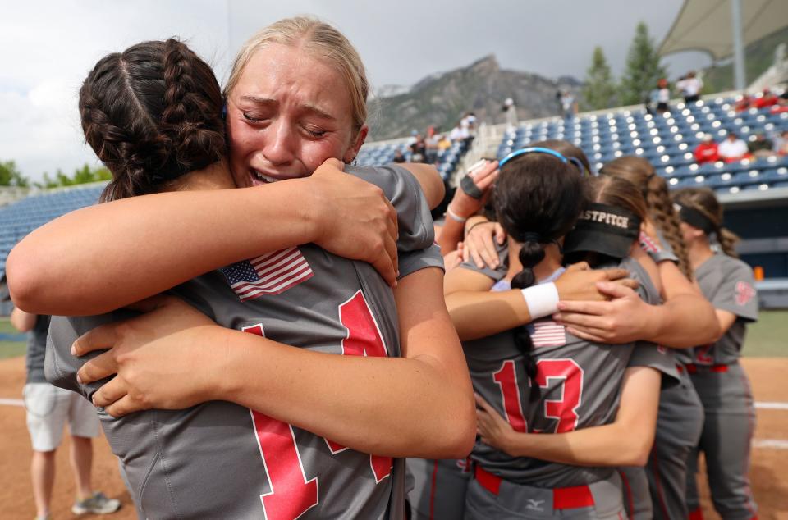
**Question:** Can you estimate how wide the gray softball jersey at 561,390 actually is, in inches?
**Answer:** 19.8 in

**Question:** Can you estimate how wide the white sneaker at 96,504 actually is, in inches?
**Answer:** 3.6 in

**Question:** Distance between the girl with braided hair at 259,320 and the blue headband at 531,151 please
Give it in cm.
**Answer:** 77.3 cm

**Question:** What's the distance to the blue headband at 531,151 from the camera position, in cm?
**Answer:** 139.6 cm

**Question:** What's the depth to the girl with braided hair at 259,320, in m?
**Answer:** 0.868 m

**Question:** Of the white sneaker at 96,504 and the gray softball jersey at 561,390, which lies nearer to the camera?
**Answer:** The gray softball jersey

